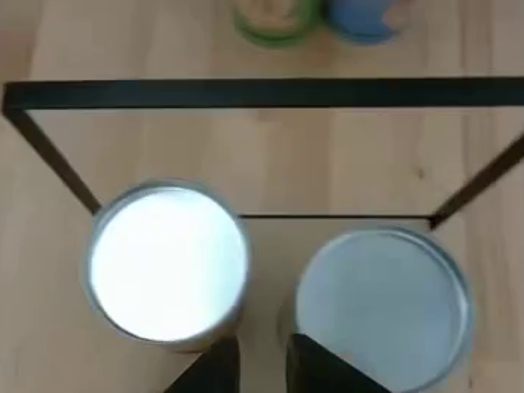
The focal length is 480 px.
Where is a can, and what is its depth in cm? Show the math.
Pixel: (169, 248)
Edge pixels: (148, 342), (188, 182)
Size in the image = sqrt((188 - 148)^2 + (342 - 182)^2) = 165 px
Physical size ≈ 6.6 cm
Distance = focal length * physical size / size in the image = 480 * 6.6 / 165 = 19.2 cm
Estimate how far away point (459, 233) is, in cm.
33.1
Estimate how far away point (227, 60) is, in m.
0.368
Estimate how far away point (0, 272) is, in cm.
34.3
